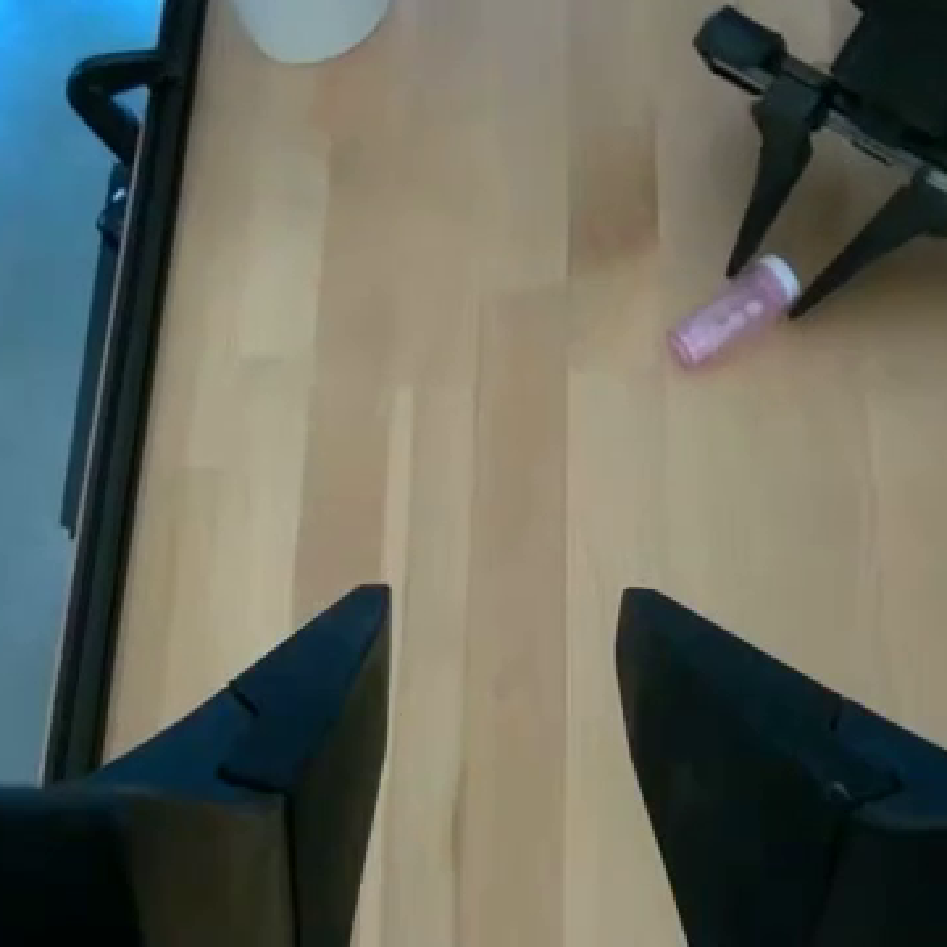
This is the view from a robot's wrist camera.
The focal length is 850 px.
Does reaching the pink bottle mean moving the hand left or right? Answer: right
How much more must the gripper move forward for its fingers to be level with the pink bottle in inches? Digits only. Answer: 12.9
